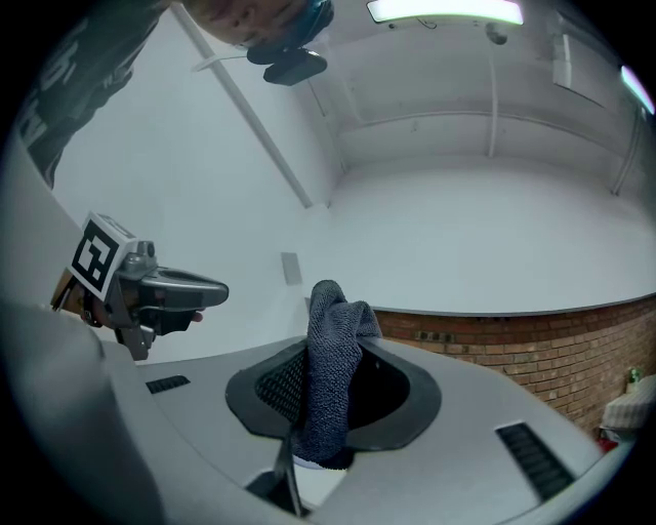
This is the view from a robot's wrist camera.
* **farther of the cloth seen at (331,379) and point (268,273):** Point (268,273)
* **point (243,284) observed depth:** 79.8 cm
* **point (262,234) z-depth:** 93.6 cm
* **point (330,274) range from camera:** 112.5 cm
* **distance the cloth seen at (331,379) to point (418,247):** 106.2 cm
